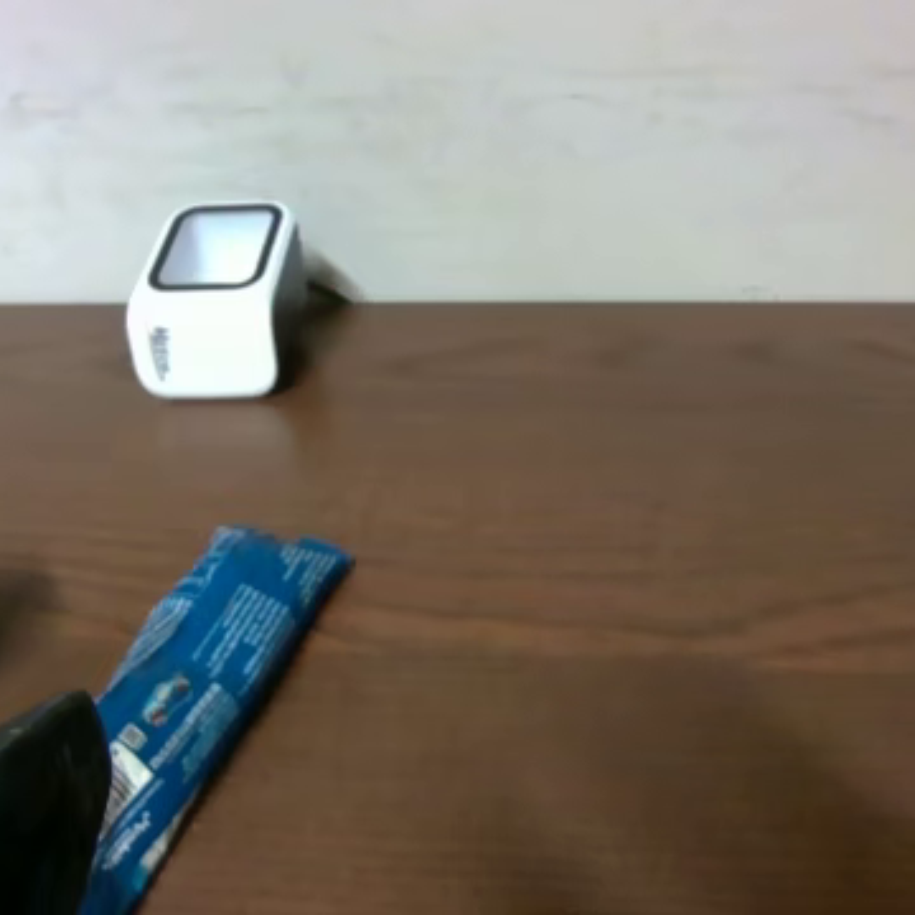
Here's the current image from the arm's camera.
<question>How far is the teal packet located at (209, 651) in front of your fingers, counting only the gripper's forward direction?</question>
<answer>Estimated 6.1 in.</answer>
<question>If I wanted my jaws lined up with the teal packet located at (209, 651), how far would I slide sideways?</question>
<answer>About 4.1 in left.</answer>
